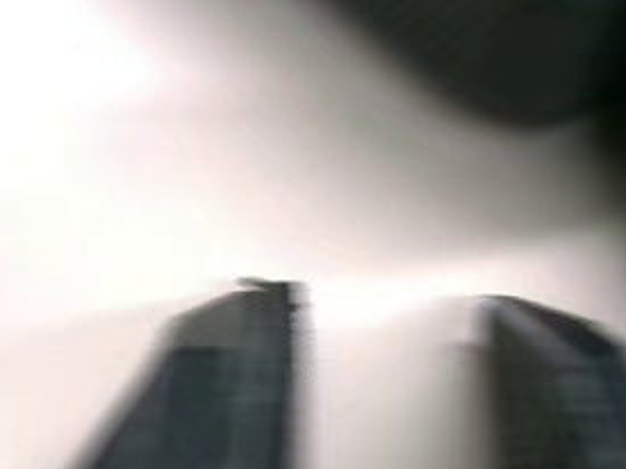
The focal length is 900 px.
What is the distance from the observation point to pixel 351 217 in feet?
0.365

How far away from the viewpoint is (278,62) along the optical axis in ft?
0.407

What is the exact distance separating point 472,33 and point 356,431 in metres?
0.048

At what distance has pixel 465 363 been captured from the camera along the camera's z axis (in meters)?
0.101

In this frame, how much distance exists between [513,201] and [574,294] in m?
0.015

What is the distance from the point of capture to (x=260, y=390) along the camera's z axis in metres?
0.070

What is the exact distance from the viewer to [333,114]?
0.393 feet

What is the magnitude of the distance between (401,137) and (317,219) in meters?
0.017

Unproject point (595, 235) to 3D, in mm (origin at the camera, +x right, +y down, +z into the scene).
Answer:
(35, 0, 112)

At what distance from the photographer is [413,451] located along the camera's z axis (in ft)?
0.308

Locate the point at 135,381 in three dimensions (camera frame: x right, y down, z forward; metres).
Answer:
(-0.019, 0.015, 0.094)

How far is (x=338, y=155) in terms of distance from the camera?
116 millimetres

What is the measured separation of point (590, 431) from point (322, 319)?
1.61 inches

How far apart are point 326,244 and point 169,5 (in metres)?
0.044

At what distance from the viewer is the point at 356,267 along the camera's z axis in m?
0.107

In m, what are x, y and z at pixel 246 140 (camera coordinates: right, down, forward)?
(-0.008, -0.012, 0.117)

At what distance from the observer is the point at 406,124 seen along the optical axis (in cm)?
12.0
